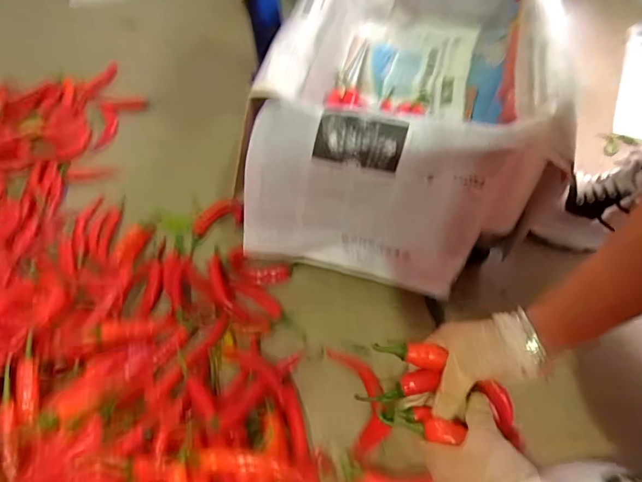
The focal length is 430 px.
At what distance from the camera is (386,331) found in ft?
1.834

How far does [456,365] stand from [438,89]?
1.362ft

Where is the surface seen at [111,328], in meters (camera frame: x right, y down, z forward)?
(-0.257, 0.107, 0.522)

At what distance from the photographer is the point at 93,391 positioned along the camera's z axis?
475mm

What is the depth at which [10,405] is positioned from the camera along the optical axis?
450mm

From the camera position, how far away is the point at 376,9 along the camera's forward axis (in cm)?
70.7

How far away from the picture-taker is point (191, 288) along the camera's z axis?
0.608 metres

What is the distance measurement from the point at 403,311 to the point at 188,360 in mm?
282

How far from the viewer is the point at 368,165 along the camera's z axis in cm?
44.4

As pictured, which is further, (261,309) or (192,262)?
(192,262)

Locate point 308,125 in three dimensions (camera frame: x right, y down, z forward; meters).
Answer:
(-0.012, -0.118, 0.438)

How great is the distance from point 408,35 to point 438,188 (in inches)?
14.73

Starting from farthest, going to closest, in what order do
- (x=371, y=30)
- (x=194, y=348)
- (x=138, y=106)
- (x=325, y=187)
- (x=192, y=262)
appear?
(x=138, y=106) → (x=371, y=30) → (x=192, y=262) → (x=194, y=348) → (x=325, y=187)

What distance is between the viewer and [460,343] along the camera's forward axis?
0.372 metres

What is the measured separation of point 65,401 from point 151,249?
0.774 feet

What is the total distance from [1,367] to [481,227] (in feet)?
1.823

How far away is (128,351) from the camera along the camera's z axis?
0.522 meters

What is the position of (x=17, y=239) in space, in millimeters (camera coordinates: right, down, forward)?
(-459, -2, 645)

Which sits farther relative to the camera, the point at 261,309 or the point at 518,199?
the point at 261,309

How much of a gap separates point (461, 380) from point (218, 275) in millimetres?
348

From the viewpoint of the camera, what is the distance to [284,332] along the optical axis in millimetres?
549

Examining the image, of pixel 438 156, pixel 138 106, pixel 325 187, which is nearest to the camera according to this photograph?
pixel 438 156

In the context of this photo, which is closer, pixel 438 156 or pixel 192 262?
pixel 438 156
